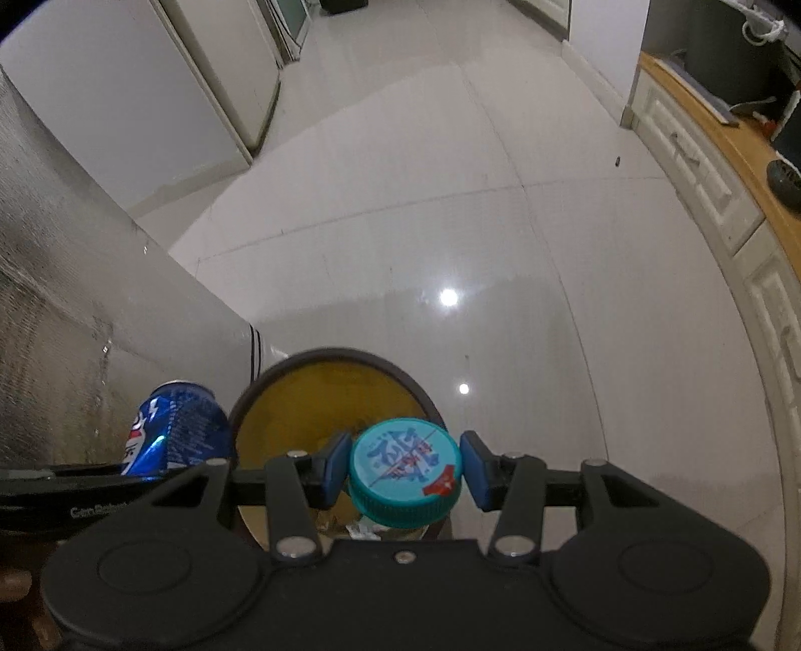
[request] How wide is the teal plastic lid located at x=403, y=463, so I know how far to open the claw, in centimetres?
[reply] Probably around 3.7 centimetres.
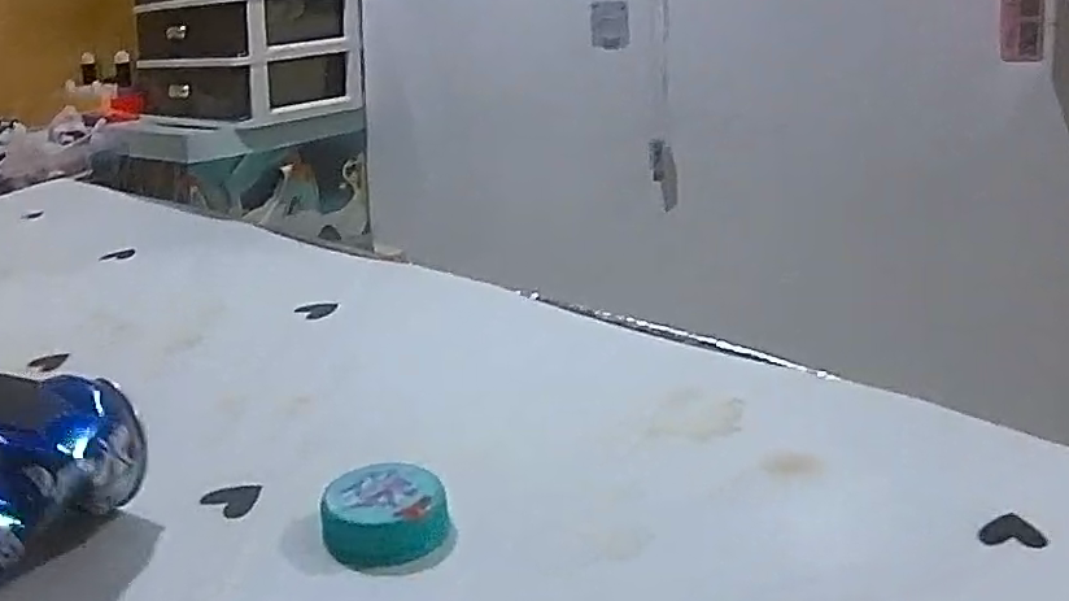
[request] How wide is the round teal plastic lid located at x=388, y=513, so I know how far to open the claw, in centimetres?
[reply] Probably around 4.8 centimetres.
